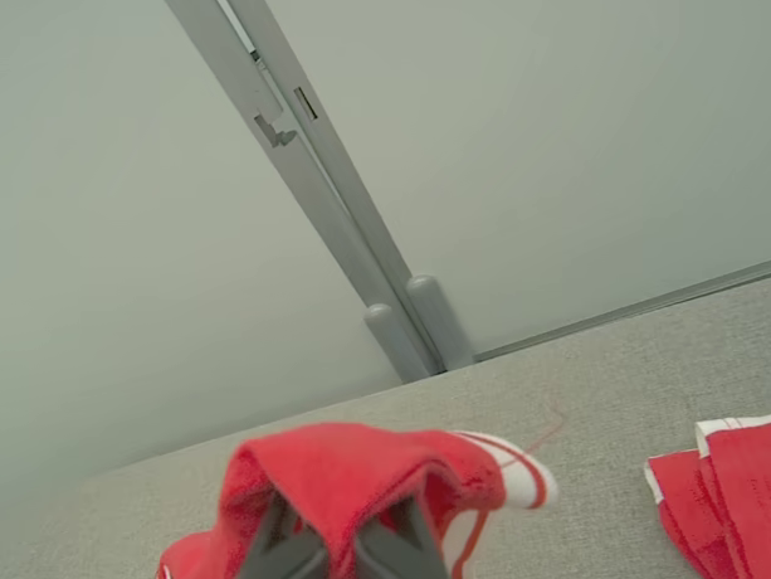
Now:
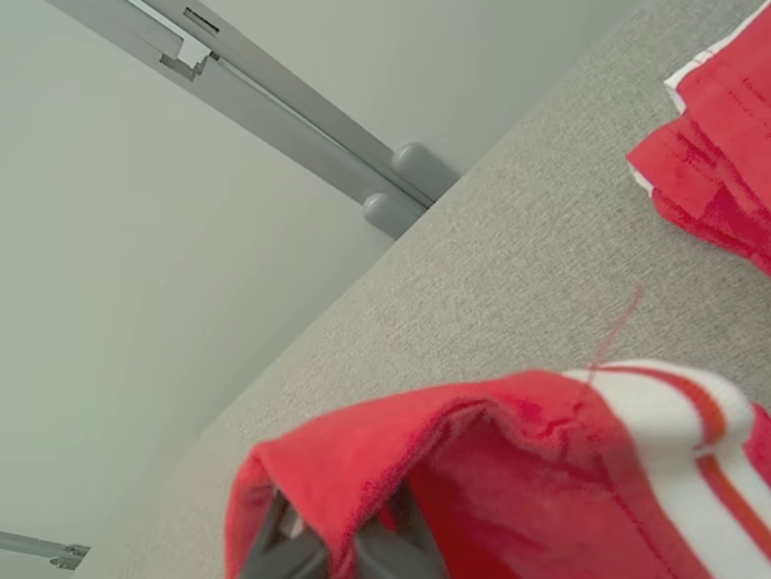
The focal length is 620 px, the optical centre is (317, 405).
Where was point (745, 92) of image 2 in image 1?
[763, 487]
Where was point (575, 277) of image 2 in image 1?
[574, 530]
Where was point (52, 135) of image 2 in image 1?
[117, 126]
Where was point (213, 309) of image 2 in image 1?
[186, 332]
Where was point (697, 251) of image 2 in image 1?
[677, 563]
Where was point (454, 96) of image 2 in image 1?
[479, 255]
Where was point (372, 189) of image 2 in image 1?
[381, 298]
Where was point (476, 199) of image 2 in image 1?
[502, 404]
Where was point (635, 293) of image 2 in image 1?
[620, 571]
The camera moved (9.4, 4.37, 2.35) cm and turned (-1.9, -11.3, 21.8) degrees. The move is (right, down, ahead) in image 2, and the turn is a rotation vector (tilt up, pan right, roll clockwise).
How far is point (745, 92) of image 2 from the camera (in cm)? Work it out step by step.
In image 1: (763, 487)
Lens distortion: too large to triangulate
Estimated depth: about 18.6 cm
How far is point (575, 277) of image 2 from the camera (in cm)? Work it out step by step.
In image 1: (574, 530)
Lens distortion: small
With the camera's turn undone = (574, 530) rotated by (1.9, 11.3, -21.8) degrees = (757, 382)
Parallax in x = 757 - 575 = 182 px
Pixels from centre = 757 - 317 = 440 px
Depth = (focal length * move right - pixels from centre * move ahead) / parallax = (620 * 9.4 - 440 * 2.35) / 182 = (5828 - 1034) / 182 = 4794 / 182 = 26.3 cm
